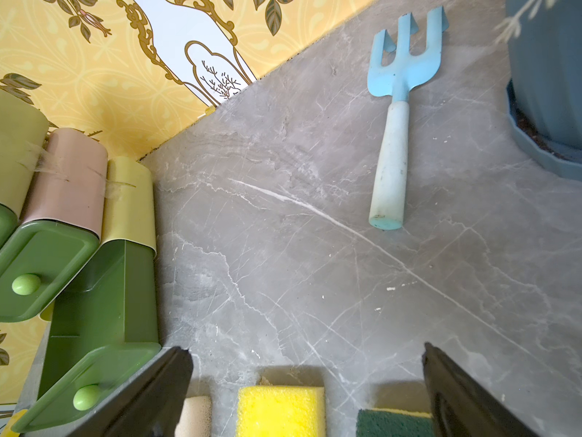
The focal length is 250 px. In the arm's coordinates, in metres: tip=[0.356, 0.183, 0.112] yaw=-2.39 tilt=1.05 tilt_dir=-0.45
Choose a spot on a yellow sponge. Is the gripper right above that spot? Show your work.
Yellow sponge: at (278, 410)
Going straight down, the gripper lands at: (381, 360)
Gap right in the picture ≈ -0.077 m
Gap up in the picture ≈ -0.032 m
Picture right, in the arm's axes = (cos(yaw), sin(yaw)) = (cos(-2.39), sin(-2.39)) = (-0.731, -0.683)
Picture up, in the arm's axes = (-sin(yaw), cos(yaw)) = (0.683, -0.731)
Move = gap right × picture right + gap up × picture up = -0.077 × (-0.731, -0.683) + (-0.032) × (0.683, -0.731) = (0.034, 0.076) m
New position = tip + move = (0.356, 0.183) + (0.034, 0.076) = (0.390, 0.259) m
Length of the move = √(0.034² + 0.076²) = 0.083 m
Lined up (within 0.02 m)? 0.083 ≥ 0.02, so no
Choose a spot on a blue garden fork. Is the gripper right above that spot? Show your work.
Blue garden fork: at (391, 79)
Going straight down, the gripper lands at: (381, 360)
Gap right in the picture ≈ 0.050 m
Gap up in the picture ≈ 0.212 m
Picture right, in the arm's axes = (cos(yaw), sin(yaw)) = (cos(-2.39), sin(-2.39)) = (-0.731, -0.683)
Picture up, in the arm's axes = (-sin(yaw), cos(yaw)) = (0.683, -0.731)
Move = gap right × picture right + gap up × picture up = 0.050 × (-0.731, -0.683) + 0.212 × (0.683, -0.731) = (0.108, -0.189) m
New position = tip + move = (0.356, 0.183) + (0.108, -0.189) = (0.464, -0.006) m
Length of the move = √(0.108² + (-0.189)²) = 0.218 m
Lined up (within 0.02 m)? 0.218 ≥ 0.02, so no
